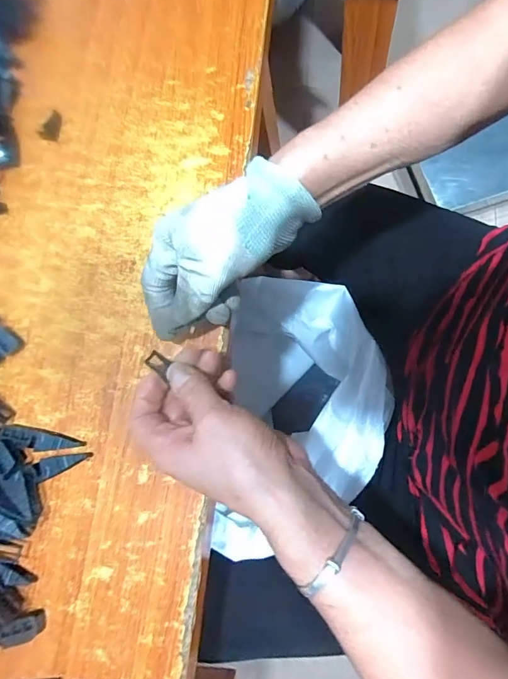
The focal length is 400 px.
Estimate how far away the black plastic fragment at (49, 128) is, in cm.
40.0
